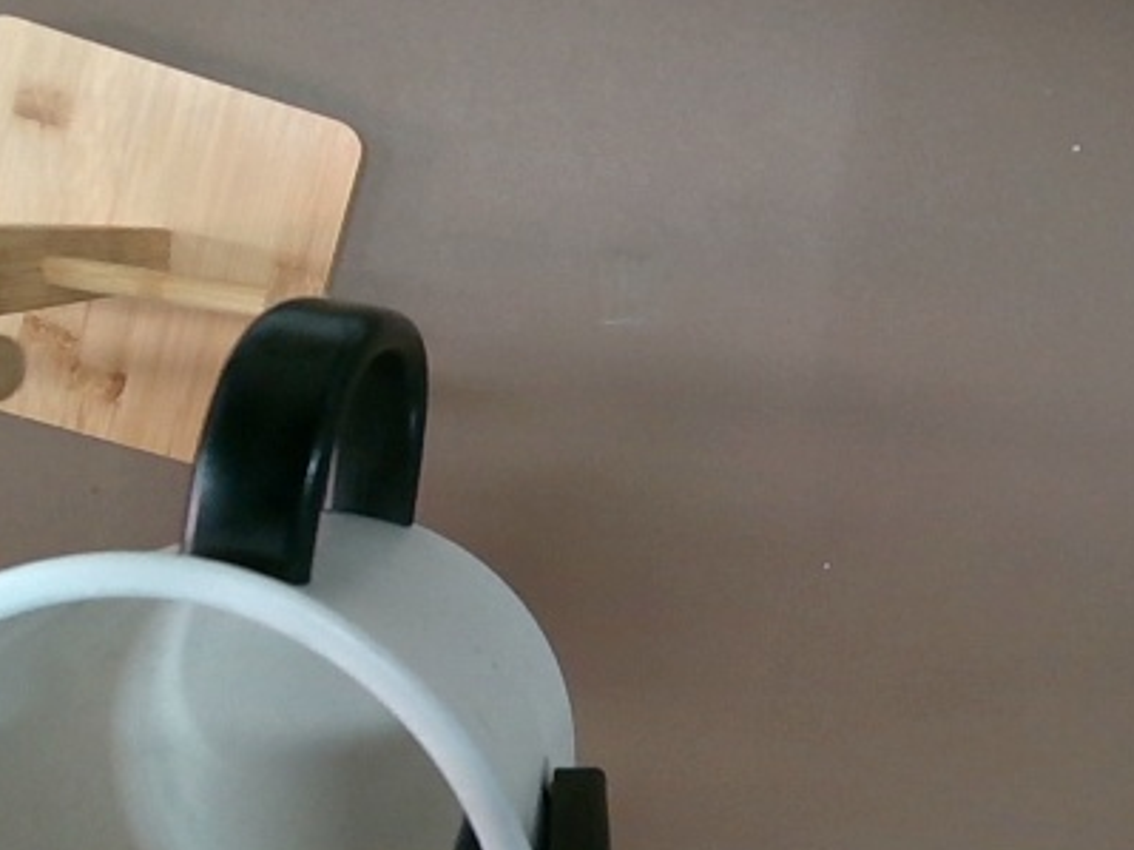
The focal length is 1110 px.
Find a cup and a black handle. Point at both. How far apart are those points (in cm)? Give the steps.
Cup: at (103, 751), depth ≈ 18.7 cm
Black handle: at (325, 382), depth ≈ 14.0 cm
Gap across the image ≈ 8.0 cm
Depth gap = 18.7 − 14.0 = 4.7 cm
Distance = √(gap across the image² + depth gap²) = √(8.0² + 4.7²) = 9.3 cm
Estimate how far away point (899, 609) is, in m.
0.529
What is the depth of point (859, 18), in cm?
48.3
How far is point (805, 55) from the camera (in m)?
0.483
